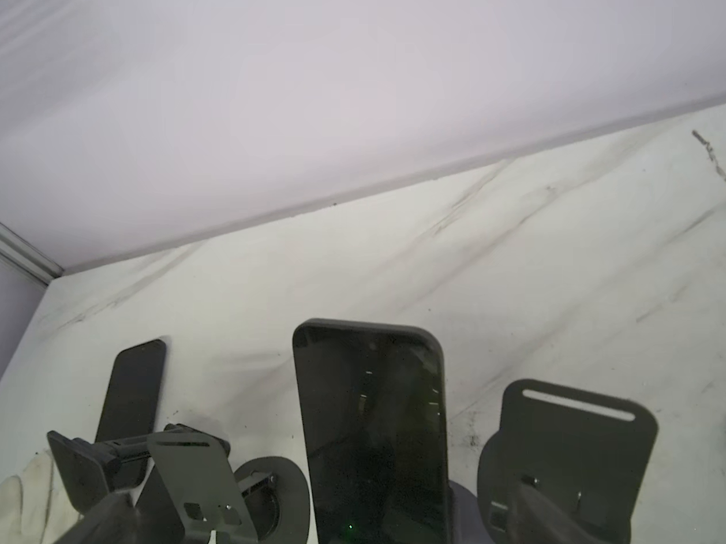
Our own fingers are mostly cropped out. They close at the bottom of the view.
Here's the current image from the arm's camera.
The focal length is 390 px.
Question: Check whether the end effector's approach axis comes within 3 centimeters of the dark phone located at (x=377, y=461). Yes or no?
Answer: No.

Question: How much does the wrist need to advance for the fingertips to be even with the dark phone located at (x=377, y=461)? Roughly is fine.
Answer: Approximately 0.07 meters.

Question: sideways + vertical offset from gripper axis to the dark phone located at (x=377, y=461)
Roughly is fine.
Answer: Right: 0.03 meters; down: 0.06 meters.

